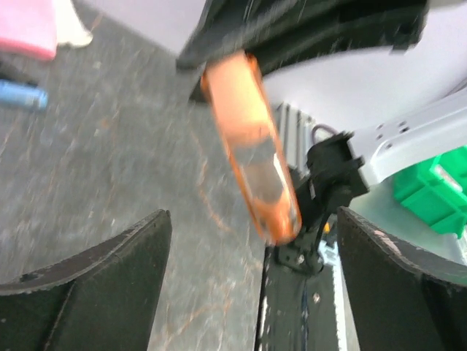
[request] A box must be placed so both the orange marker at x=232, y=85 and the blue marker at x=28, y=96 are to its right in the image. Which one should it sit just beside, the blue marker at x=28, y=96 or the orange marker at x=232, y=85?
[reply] the blue marker
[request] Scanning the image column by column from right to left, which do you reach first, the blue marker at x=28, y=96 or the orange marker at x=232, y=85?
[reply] the orange marker
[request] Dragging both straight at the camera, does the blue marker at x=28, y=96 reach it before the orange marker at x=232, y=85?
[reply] no
